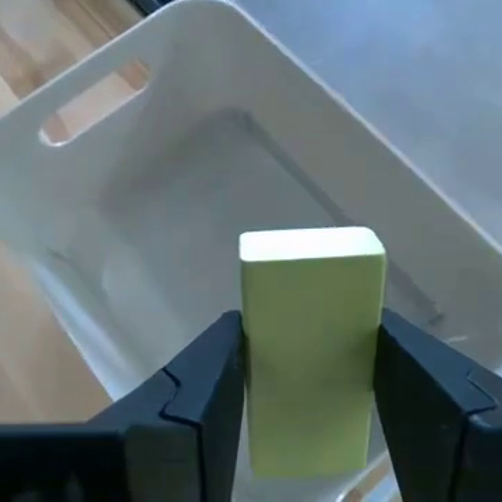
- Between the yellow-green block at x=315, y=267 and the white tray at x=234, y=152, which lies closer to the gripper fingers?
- Of the two candidates, the yellow-green block and the white tray, the one nearest the TCP is the yellow-green block.
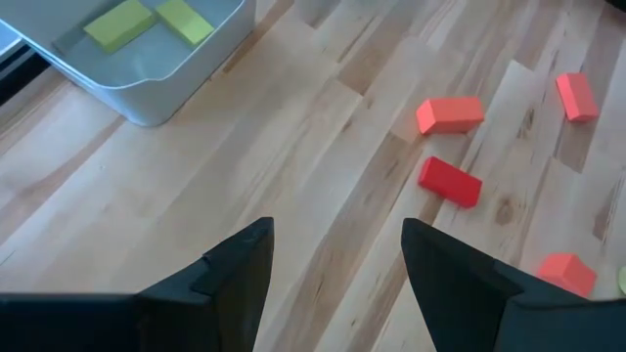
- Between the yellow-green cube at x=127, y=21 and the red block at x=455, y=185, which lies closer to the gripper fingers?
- Of the two candidates, the yellow-green cube at x=127, y=21 and the red block at x=455, y=185, the one nearest the TCP is the red block.
